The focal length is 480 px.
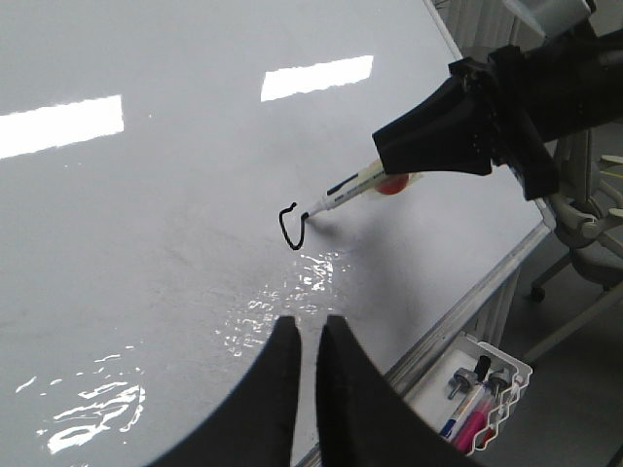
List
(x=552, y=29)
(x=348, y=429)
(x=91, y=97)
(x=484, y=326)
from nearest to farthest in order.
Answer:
(x=348, y=429), (x=552, y=29), (x=91, y=97), (x=484, y=326)

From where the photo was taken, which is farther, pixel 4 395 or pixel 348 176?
pixel 348 176

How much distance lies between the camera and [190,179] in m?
0.335

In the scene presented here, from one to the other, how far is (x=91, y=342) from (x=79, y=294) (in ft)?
0.089

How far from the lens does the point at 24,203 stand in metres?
0.265

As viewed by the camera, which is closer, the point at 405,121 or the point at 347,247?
the point at 405,121

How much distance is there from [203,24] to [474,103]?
225 millimetres

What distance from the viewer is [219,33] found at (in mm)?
402

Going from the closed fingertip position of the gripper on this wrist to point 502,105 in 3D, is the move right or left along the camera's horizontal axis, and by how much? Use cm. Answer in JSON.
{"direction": "right", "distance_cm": 12.1}

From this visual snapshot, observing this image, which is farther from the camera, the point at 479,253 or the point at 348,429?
the point at 479,253

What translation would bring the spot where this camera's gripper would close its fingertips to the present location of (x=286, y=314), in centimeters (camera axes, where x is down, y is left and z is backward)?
(4.0, 1.8, -23.0)

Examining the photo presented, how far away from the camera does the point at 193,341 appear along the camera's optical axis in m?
0.296

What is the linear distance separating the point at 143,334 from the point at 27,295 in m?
0.063

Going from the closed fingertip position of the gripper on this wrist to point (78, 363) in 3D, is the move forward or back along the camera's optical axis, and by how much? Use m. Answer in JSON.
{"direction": "forward", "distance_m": 0.138}

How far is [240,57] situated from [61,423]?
29.7cm

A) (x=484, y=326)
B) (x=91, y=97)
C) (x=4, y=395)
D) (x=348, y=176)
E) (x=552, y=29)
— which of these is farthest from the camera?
(x=484, y=326)

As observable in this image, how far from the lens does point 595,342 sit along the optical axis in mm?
1815

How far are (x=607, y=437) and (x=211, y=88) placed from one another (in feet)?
5.375

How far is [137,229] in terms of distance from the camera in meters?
0.299

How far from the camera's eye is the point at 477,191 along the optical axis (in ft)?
1.903

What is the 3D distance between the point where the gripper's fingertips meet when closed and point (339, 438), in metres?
0.037

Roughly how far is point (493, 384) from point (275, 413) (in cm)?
60.4

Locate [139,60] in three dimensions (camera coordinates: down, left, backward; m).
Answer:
(-0.109, 0.123, -0.344)

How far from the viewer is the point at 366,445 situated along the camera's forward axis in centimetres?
6.6

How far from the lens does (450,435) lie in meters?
0.529

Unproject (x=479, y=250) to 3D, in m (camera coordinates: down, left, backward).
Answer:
(0.041, -0.186, -0.536)

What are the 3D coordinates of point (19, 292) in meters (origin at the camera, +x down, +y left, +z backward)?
(0.040, 0.150, -0.249)
